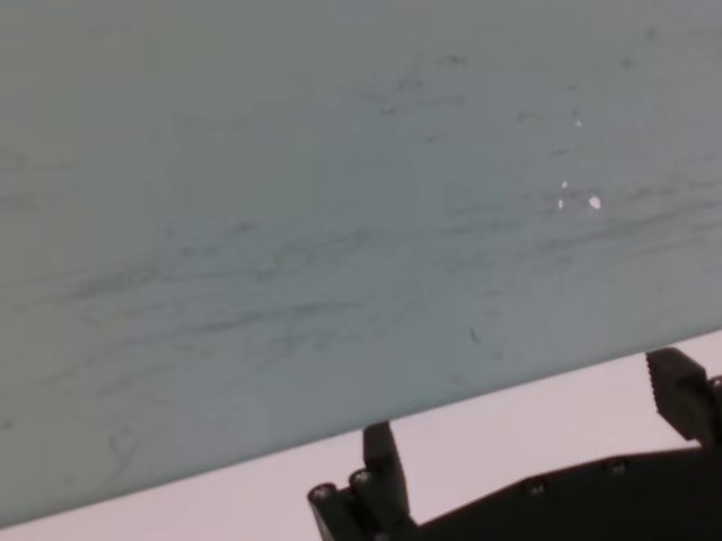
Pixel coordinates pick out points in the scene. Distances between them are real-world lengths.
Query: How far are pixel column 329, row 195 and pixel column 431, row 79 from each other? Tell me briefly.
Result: approx 10.2 cm
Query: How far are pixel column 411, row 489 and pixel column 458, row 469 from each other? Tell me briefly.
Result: approx 3.3 cm
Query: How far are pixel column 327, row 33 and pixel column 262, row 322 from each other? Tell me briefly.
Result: approx 19.3 cm
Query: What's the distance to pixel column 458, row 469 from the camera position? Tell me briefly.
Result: Maybe 41.7 cm.
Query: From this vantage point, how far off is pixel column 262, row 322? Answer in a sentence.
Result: I'd estimate 46.2 cm.
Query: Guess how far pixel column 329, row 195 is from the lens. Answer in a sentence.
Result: The depth is 45.2 cm.
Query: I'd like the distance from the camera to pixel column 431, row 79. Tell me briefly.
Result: Roughly 45.0 cm.
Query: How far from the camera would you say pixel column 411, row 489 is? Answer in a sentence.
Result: It's 40.5 cm away.
